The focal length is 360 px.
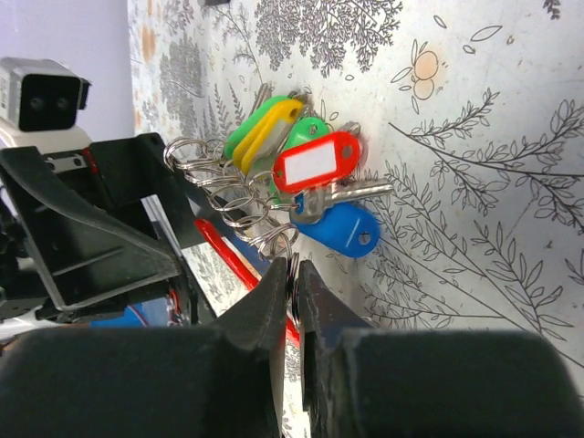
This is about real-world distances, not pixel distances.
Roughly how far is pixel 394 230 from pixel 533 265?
0.176 feet

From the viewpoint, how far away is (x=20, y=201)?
196mm

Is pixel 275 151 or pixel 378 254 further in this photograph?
pixel 275 151

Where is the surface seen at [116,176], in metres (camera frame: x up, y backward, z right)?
(0.035, -0.263, -0.133)

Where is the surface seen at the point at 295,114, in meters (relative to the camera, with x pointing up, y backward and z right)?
(0.056, -0.184, 0.000)

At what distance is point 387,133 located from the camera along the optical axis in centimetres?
14.5

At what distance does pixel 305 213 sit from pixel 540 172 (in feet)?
0.297

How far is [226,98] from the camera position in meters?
0.273

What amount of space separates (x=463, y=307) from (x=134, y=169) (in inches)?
9.77

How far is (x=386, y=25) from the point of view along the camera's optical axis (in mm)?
137

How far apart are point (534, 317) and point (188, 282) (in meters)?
0.388

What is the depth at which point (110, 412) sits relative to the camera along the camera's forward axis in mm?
30

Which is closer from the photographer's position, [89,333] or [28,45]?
[89,333]

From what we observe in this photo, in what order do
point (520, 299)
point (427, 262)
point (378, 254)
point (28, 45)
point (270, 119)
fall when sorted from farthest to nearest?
1. point (28, 45)
2. point (270, 119)
3. point (378, 254)
4. point (427, 262)
5. point (520, 299)

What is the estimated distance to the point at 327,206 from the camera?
158 mm

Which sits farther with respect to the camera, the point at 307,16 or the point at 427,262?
the point at 307,16

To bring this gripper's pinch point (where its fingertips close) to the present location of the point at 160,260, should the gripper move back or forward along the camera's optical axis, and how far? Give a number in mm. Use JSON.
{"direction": "forward", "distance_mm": 46}

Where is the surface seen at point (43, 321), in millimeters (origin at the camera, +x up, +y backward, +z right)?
(-110, -395, -282)

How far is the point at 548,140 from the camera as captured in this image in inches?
3.82

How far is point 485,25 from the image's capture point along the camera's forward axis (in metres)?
0.107

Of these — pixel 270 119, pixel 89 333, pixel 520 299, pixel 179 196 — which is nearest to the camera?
pixel 89 333

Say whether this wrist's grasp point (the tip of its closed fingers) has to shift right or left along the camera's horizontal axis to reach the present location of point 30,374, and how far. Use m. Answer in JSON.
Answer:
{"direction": "left", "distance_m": 0.023}

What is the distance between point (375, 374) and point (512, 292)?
0.331 ft

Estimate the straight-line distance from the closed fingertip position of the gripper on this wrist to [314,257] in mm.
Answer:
55

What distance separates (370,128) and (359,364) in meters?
0.134

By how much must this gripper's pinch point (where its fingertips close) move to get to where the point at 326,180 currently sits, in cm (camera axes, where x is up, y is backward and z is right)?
(3.8, -1.0, 1.4)

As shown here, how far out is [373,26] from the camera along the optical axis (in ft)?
0.468
